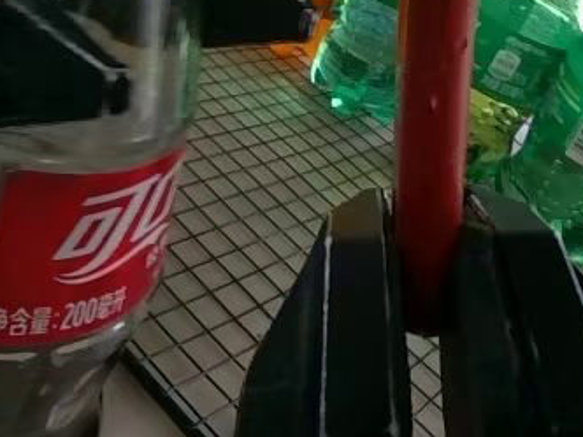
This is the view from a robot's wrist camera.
### Camera-wise, point (118,202) or point (79,430), which is closer?
point (118,202)

### Could you estimate how far point (501,106) is from the camera? Say it as you would aloud.
thirty-one centimetres

### So how far away from us is point (383,2) in this picture? Say it as you would aloud.
thirty-four centimetres

### Is point (338,85) or point (547,128) the nearer one?
point (547,128)

